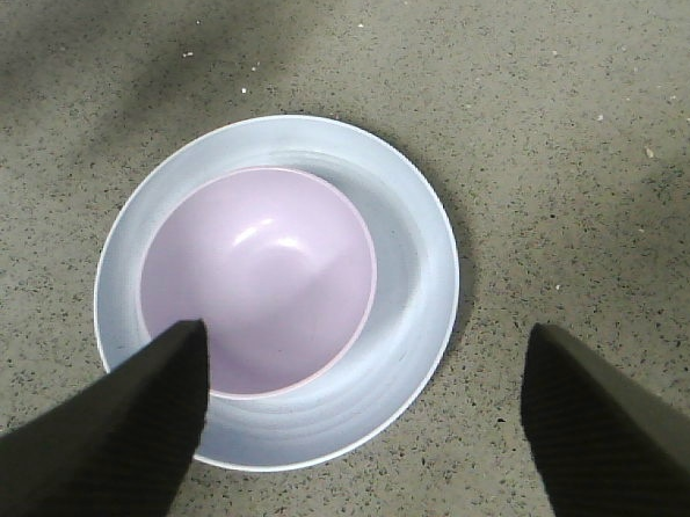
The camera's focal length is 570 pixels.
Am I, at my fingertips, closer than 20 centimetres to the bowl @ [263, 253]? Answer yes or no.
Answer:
No
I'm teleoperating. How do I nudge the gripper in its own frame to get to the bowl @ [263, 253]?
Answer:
Left: 6.8 centimetres; down: 8.4 centimetres; forward: 24.4 centimetres
